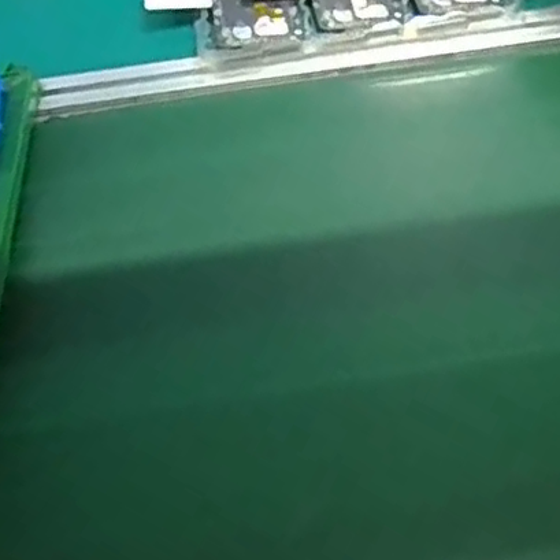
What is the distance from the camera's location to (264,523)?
43.5 centimetres

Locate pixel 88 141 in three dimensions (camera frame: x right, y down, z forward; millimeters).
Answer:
(-152, -110, 628)

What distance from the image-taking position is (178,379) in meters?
0.47

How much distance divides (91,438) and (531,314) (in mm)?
270

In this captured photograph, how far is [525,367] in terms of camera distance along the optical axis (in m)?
0.47

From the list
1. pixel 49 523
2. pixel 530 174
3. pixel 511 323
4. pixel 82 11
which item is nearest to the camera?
pixel 49 523

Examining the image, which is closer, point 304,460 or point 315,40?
point 304,460

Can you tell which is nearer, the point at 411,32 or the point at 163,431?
the point at 163,431

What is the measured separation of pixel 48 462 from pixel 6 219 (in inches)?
7.67

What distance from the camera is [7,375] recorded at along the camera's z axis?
1.581ft

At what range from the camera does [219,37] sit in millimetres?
658

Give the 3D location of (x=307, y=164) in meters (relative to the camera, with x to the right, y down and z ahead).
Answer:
(0.021, -0.085, 0.579)

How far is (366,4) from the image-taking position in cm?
65.6

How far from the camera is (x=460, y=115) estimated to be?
23.59 inches

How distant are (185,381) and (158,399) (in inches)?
0.74

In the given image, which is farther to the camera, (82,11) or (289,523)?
(82,11)

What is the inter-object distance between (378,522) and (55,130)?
39.9 centimetres

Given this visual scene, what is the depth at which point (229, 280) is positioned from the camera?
51.6cm

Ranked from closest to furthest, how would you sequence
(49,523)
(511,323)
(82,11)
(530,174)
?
(49,523), (511,323), (530,174), (82,11)

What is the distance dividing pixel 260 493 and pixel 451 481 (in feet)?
0.37

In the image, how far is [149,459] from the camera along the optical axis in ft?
1.46

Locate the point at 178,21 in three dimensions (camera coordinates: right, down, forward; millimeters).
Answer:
(-90, -230, 693)

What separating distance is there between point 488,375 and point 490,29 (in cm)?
32.1
